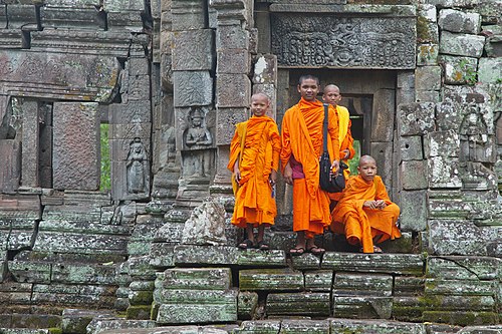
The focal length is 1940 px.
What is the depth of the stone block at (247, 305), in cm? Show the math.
Edges: (247, 291), (247, 319)
Physical span ≈ 24.0 cm
Span in pixels = 319 − 291 = 28 px
Depth = focal length × physical span / span in pixels = 1940 × 24.0 / 28 = 1662.9 cm
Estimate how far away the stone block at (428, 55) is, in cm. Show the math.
Edges: (427, 43), (427, 65)
Physical span ≈ 25.8 cm
Span in pixels = 65 − 43 = 22 px
Depth = focal length × physical span / span in pixels = 1940 × 25.8 / 22 = 2275.1 cm
